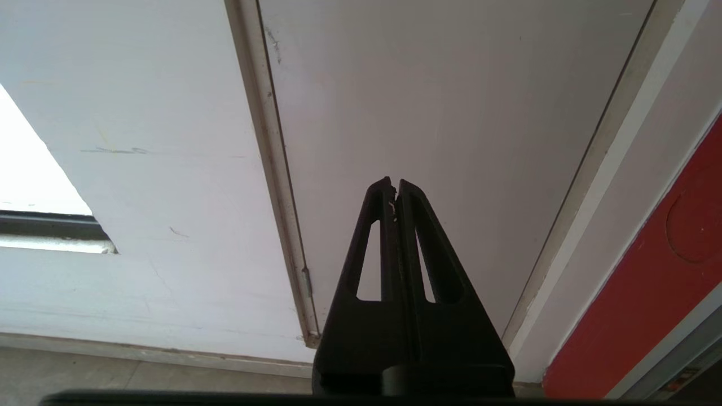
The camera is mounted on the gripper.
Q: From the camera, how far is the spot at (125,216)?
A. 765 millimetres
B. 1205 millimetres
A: A
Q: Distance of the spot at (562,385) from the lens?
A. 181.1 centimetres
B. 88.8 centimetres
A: B
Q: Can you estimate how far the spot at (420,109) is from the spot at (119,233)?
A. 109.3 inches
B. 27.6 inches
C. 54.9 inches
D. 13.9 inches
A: B
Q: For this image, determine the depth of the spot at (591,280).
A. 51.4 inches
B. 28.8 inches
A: B
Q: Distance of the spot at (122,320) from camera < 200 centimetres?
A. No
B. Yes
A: B
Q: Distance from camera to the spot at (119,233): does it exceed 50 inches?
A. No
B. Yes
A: A
